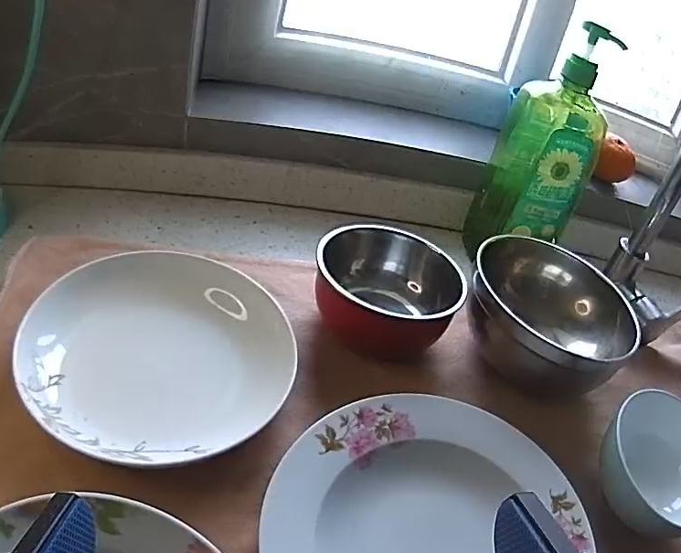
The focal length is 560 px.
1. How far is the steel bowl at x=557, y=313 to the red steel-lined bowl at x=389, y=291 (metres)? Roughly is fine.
0.14 m.
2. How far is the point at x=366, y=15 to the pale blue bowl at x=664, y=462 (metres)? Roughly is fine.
0.56 m.
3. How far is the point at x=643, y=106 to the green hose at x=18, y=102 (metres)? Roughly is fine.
0.84 m.
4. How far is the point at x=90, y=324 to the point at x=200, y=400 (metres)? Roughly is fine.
0.10 m.
